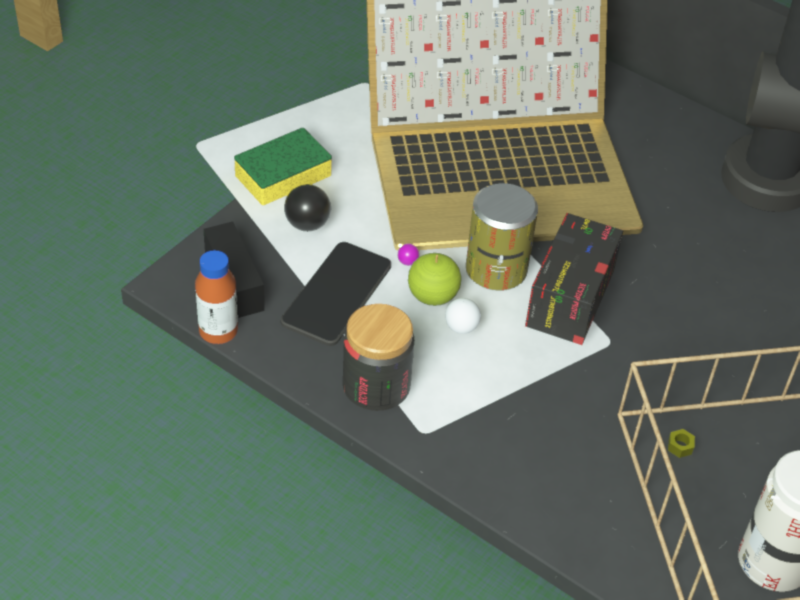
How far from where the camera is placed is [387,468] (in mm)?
1504

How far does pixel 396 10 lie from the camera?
1.774 m

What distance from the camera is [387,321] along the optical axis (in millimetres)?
1491

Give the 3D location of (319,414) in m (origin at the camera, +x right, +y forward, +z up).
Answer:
(-0.087, 1.532, -0.123)

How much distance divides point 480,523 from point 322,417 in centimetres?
20.9

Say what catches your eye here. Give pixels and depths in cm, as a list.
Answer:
- ball (408,254): 166.7 cm
- jar (378,357): 146.9 cm

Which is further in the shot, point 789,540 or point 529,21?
point 529,21

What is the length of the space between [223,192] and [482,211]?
1240 mm

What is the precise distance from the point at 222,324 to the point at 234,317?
0.017 metres

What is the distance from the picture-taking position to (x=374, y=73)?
179.8 cm

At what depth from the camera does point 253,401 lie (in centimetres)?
241.2

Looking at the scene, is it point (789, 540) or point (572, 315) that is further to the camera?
point (572, 315)

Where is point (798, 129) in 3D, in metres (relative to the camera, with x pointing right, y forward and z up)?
(0.476, 1.699, 0.204)

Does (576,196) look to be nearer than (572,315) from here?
No

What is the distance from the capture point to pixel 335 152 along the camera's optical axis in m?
1.815

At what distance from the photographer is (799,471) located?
1329 mm

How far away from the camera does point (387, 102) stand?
1814 mm

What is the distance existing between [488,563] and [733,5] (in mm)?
929
